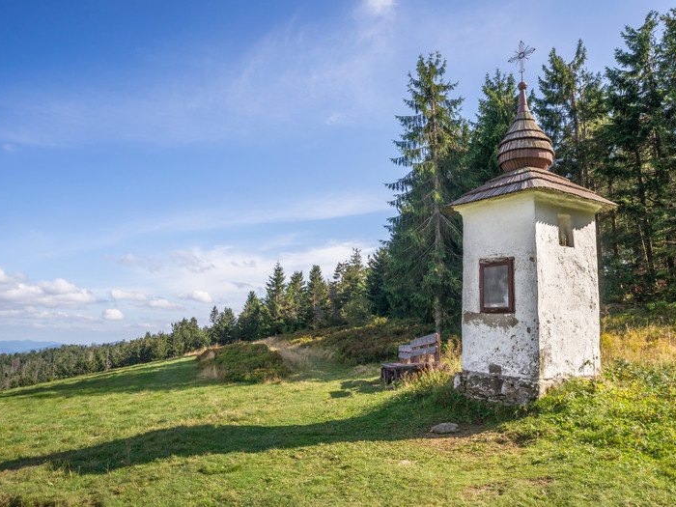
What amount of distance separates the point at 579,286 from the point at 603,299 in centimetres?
1307

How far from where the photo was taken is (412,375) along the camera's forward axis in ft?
38.9

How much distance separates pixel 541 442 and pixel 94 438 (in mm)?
9183

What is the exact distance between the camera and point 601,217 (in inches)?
859

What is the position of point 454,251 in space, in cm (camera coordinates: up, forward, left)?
(11, 2046, -644)

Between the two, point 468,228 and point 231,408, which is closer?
point 468,228

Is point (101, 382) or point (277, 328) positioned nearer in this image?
point (101, 382)

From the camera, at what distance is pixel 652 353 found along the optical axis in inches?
371

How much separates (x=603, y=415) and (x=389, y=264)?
603 inches

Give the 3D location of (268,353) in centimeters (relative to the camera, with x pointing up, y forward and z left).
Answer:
(-511, 1894, 351)

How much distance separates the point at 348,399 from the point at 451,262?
11.3m

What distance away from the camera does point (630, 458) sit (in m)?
4.97

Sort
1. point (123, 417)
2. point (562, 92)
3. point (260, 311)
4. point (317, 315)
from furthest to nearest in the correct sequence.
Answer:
point (260, 311) → point (317, 315) → point (562, 92) → point (123, 417)

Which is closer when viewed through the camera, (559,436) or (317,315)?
(559,436)

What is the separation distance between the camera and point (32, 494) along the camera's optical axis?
551 cm

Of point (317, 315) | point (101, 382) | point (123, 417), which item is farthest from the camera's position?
point (317, 315)

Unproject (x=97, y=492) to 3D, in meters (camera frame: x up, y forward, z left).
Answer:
(-3.53, 5.49, 3.54)

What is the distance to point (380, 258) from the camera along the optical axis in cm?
3450

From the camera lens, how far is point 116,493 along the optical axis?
214 inches

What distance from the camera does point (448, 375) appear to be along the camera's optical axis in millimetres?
9914

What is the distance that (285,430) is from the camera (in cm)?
822

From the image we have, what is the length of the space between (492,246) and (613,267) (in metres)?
14.0

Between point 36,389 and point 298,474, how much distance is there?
16.6m
